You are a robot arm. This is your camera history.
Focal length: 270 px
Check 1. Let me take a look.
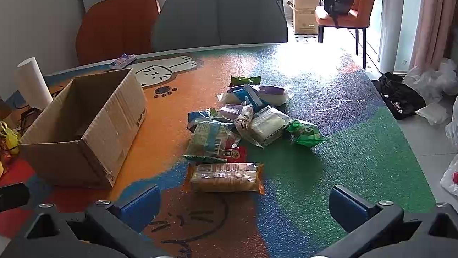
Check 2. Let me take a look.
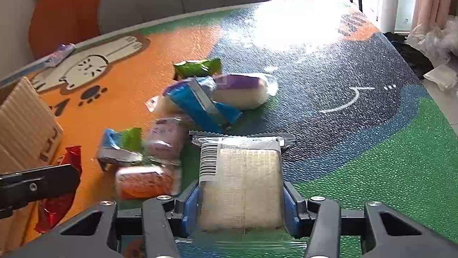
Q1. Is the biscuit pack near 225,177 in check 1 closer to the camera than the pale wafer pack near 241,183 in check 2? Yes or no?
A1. No

